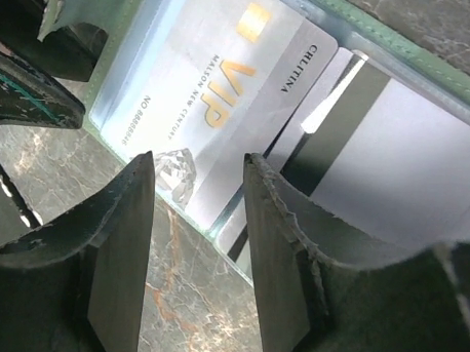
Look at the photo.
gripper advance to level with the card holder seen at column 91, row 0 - 6.5cm.
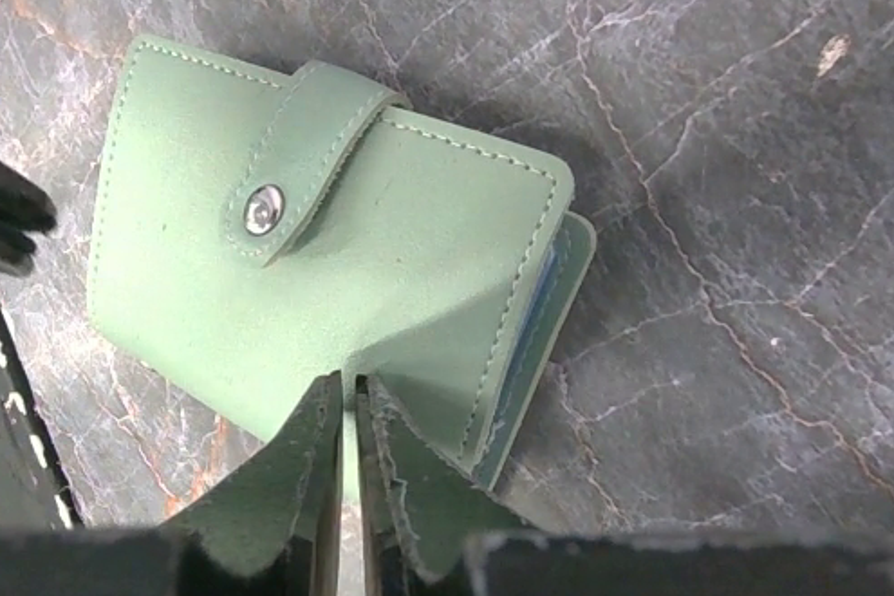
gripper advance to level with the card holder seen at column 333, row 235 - 2.2cm.
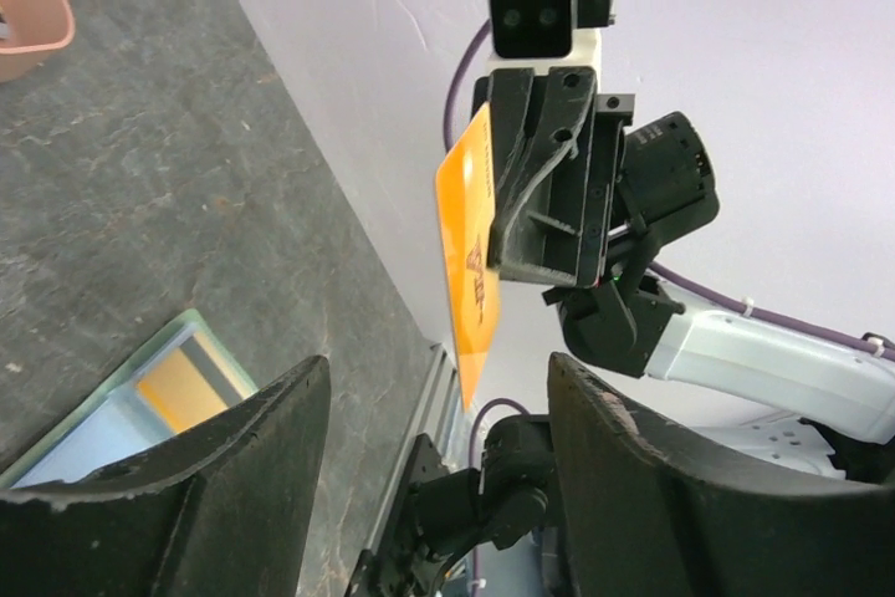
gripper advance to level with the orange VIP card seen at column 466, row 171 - 4.3cm.
